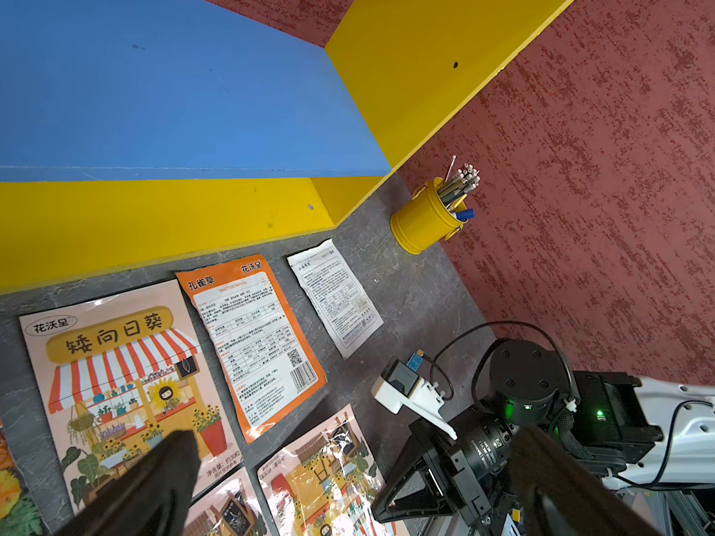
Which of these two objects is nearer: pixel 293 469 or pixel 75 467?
pixel 75 467

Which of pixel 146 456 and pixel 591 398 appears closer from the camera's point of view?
pixel 146 456

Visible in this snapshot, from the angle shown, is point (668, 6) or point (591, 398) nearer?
point (591, 398)

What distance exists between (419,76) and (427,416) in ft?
1.18

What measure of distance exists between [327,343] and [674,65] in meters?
0.67

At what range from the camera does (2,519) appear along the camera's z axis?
20.2cm

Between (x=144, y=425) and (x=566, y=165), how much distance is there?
74.3cm

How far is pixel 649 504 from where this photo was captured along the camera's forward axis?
0.83 meters

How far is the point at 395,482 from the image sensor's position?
0.34m

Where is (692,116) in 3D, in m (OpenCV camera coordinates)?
(0.530, -0.225, 0.519)

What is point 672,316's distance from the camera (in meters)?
0.60

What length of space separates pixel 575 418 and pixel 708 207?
470 mm

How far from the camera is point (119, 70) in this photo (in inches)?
8.81

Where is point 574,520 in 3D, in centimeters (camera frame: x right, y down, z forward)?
(4.6, 5.0, 7.2)

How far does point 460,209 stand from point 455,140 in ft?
0.65

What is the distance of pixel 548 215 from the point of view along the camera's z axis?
0.67 meters

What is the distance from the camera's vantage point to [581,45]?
1.880ft

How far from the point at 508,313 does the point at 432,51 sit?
578 millimetres

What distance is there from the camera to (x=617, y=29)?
1.779ft

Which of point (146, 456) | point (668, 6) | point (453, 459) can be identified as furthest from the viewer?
point (668, 6)

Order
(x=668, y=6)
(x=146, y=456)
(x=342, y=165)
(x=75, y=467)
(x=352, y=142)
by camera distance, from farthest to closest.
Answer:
(x=668, y=6) → (x=352, y=142) → (x=342, y=165) → (x=75, y=467) → (x=146, y=456)

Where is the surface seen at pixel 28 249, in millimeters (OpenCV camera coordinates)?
(-263, -14, 259)

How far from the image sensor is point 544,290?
2.327 feet
